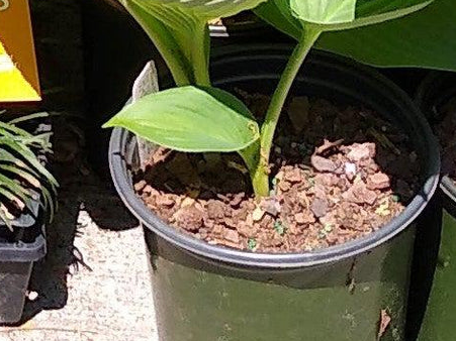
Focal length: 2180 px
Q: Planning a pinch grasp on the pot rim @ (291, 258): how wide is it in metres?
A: The breadth of the pot rim @ (291, 258) is about 0.155 m.
